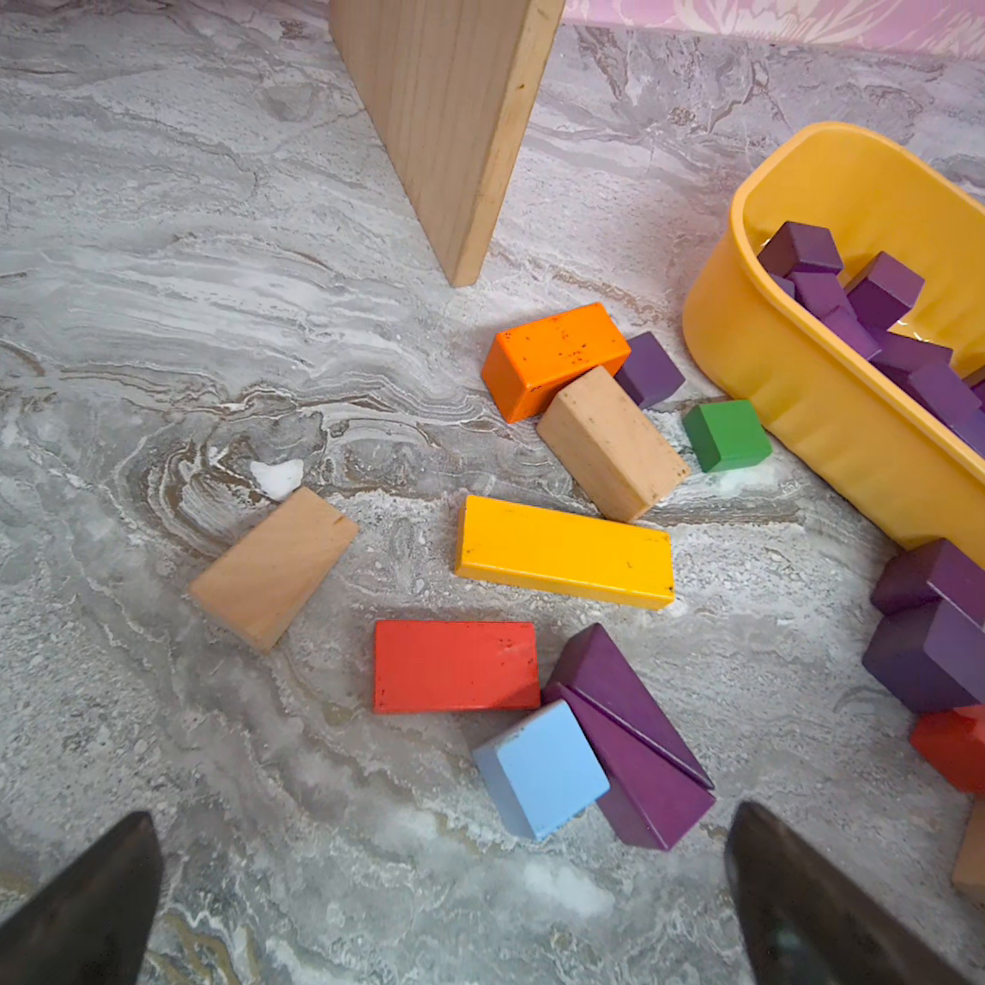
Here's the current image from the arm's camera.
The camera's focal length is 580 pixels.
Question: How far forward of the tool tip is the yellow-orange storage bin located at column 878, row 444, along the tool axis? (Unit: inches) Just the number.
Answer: 7.0

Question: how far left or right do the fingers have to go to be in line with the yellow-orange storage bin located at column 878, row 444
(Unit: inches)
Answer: right 7.5

